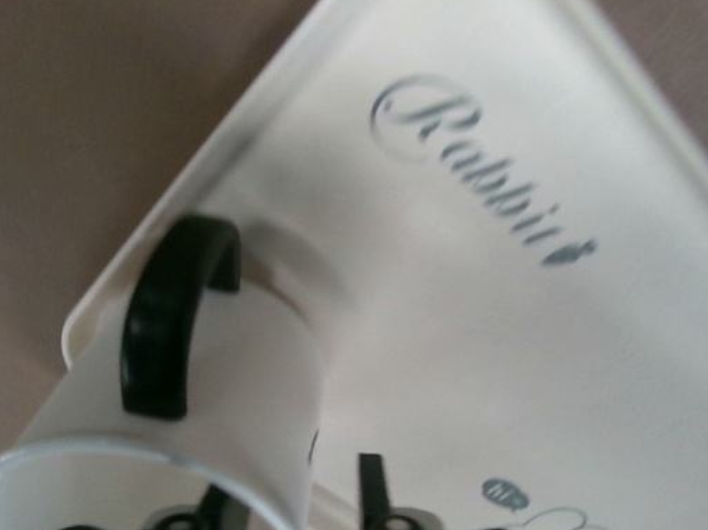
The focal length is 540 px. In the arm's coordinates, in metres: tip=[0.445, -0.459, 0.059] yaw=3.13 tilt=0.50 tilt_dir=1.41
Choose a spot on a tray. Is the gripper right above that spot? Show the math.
Tray: pixel (531, 279)
Where the gripper would land: (301, 503)
Gap right in the image ≈ 0.075 m
Gap up in the image ≈ 0.043 m
Image right, in the arm's axes = (cos(yaw), sin(yaw)) = (cos(3.13), sin(3.13)) = (-1.000, 0.012)
Image up, in the arm's axes = (-sin(yaw), cos(yaw)) = (-0.012, -1.000)
Move = gap right × image right + gap up × image up = 0.075 × (-1.000, 0.012) + 0.043 × (-0.012, -1.000) = (-0.076, -0.042) m
Target = tip + move = (0.445, -0.459) + (-0.076, -0.042) = (0.369, -0.501) m
Length of the move = √((-0.076)² + (-0.042)²) = 0.087 m
Lined up (within 0.02 m)? 0.087 ≥ 0.02, so no
